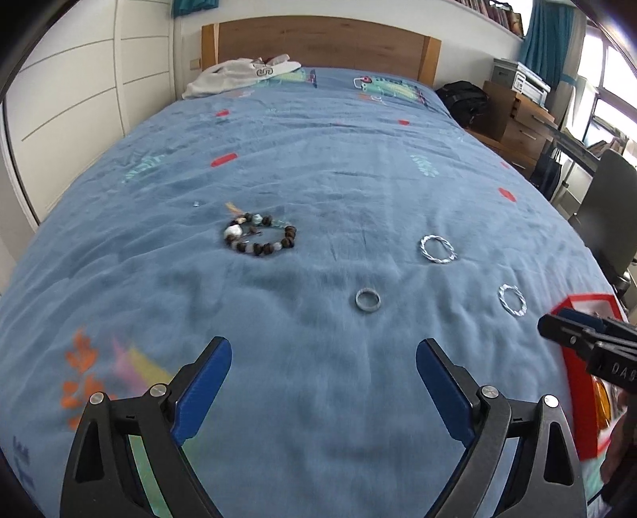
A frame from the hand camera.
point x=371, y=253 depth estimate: 0.229 m
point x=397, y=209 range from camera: 0.280 m
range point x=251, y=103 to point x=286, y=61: 0.602 m
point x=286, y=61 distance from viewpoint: 0.910 m
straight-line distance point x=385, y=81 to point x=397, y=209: 1.150 m
